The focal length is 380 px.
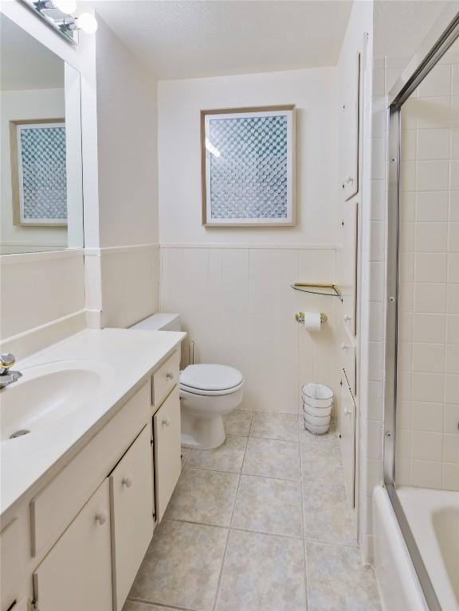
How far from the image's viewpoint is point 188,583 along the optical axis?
139 centimetres

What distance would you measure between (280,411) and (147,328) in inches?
45.1

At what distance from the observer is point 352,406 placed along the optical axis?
170 cm

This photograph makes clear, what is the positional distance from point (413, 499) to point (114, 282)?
5.49 ft

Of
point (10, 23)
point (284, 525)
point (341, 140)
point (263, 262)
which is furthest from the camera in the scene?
point (263, 262)

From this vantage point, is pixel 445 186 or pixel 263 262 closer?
pixel 445 186

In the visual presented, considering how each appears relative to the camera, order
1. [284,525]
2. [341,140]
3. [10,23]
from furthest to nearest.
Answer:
[341,140] → [284,525] → [10,23]

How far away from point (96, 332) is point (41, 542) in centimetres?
115

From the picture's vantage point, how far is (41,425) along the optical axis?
114 centimetres

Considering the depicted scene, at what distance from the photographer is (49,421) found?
1.17 meters

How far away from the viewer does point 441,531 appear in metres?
1.25

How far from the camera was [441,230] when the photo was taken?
4.44ft

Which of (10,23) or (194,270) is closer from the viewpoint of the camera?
(10,23)

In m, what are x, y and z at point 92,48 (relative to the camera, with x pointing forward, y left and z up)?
(1.78, 0.65, 1.22)

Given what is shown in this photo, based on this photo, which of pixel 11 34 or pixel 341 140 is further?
pixel 341 140

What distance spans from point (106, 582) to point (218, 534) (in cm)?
70

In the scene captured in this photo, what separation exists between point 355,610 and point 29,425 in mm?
1241

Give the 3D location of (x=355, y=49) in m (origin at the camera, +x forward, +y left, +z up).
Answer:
(1.66, -0.55, 1.13)

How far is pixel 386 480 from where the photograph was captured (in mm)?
1424

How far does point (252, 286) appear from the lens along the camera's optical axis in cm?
265

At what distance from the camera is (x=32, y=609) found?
72cm

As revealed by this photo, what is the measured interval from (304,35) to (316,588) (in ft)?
8.41

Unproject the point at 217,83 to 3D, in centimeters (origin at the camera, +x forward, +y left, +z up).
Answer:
(254, 8, 149)
